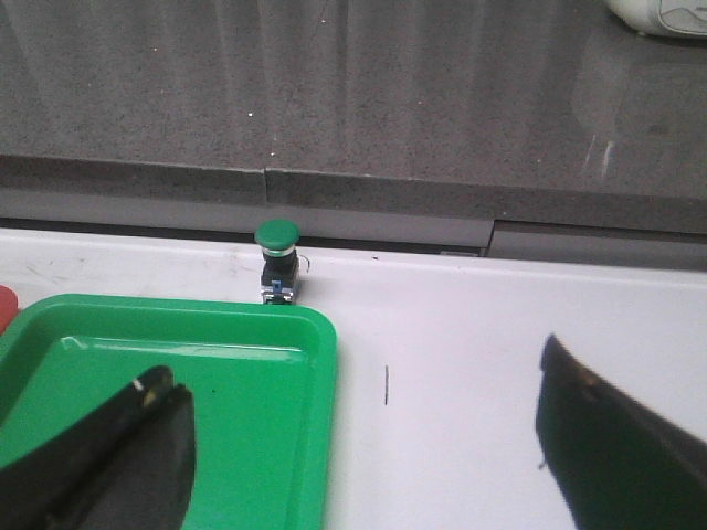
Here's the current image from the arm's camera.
How far off is the green cap located at [278, 234] from the hand's fingertips, in meters? -> 0.360
Say the depth of the green tray located at [256, 364]. Use meters. -> 0.450
What lateral offset separates the green tray located at [256, 364] from the gripper's fingertips, in meters? Count right as positive. -> -0.082
